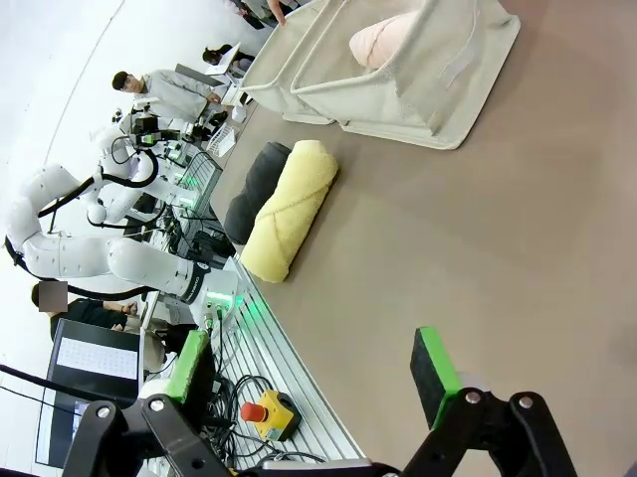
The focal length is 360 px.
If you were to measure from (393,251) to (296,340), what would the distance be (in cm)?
19.0

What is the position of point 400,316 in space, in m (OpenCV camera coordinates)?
(0.083, 0.073, 0.360)

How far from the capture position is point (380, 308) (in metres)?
0.39

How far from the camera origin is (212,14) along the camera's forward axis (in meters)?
3.96

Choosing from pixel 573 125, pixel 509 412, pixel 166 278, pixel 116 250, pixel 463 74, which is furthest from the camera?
pixel 166 278

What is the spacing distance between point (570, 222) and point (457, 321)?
13.3 centimetres

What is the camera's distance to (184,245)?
2060 millimetres

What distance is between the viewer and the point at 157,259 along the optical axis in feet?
3.02

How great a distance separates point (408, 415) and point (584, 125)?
0.31 meters

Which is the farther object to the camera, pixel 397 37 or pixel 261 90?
pixel 261 90

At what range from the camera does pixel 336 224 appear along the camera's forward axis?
509 millimetres

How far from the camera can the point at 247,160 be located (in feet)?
3.13

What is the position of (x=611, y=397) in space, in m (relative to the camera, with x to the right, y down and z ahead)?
(0.200, 0.104, 0.173)

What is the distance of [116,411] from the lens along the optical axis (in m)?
0.08

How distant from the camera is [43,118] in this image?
3.66 meters

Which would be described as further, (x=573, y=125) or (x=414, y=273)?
(x=414, y=273)

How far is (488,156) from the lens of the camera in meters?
0.34

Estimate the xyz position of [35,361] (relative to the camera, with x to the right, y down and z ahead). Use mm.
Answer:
(-3336, 1364, 3151)

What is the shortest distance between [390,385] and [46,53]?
541.1cm

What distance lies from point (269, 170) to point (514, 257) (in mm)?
469

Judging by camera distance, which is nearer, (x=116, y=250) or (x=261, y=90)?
(x=261, y=90)

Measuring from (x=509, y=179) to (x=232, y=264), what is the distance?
37.48 inches

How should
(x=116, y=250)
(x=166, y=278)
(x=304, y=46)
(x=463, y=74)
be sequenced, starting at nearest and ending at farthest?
(x=463, y=74) < (x=304, y=46) < (x=116, y=250) < (x=166, y=278)
